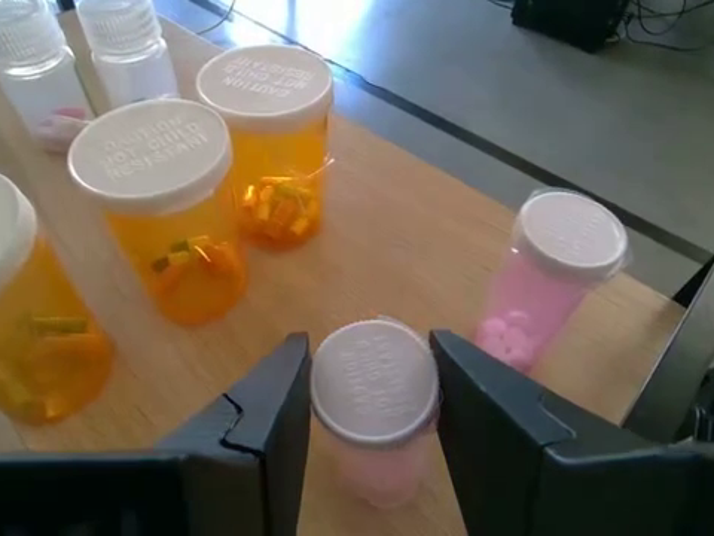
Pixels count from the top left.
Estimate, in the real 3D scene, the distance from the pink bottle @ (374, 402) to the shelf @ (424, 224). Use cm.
12.8 centimetres.

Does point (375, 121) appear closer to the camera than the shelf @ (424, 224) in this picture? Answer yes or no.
No.

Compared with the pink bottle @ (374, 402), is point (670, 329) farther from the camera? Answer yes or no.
Yes.

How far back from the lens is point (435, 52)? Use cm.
229.6 centimetres.

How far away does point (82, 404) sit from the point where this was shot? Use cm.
15.1 centimetres.

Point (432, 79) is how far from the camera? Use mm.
2149 millimetres.

